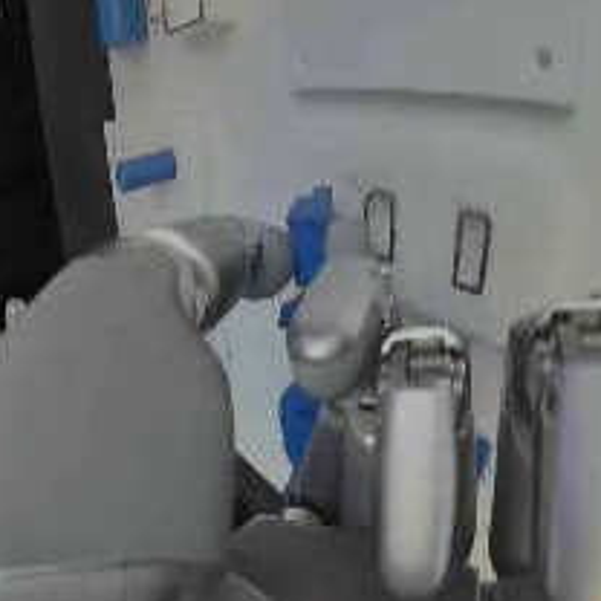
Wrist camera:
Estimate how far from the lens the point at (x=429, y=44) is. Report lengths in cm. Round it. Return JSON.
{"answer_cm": 12}

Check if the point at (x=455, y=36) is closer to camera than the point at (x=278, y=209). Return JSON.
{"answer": true}

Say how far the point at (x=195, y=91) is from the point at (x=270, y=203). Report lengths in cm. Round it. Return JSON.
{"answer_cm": 8}

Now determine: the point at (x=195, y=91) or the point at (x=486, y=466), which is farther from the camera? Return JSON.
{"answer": "point at (x=195, y=91)"}

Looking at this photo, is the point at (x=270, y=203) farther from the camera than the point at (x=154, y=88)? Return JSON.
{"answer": false}

